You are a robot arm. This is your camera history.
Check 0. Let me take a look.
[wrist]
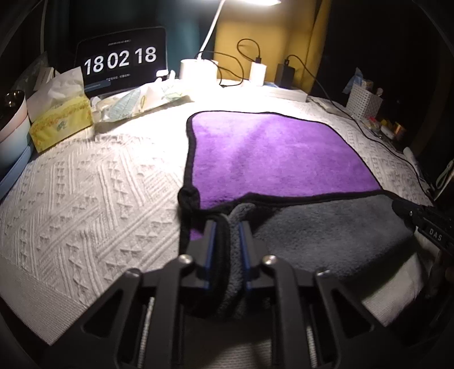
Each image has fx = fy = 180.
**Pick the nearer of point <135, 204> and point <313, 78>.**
Point <135, 204>

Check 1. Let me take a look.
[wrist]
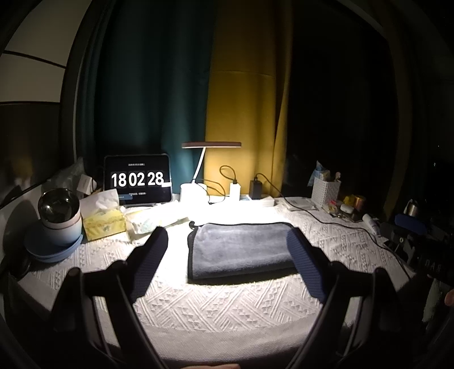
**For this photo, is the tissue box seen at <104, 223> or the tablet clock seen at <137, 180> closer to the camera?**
The tissue box

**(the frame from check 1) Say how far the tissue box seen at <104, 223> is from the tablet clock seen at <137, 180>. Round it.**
Around 9 inches

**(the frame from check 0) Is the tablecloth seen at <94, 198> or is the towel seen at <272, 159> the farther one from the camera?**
The towel

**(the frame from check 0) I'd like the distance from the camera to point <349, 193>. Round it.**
Around 7 inches

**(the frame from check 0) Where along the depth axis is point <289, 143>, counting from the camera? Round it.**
Around 9 inches

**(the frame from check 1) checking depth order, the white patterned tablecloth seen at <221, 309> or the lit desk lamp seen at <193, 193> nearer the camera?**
The white patterned tablecloth

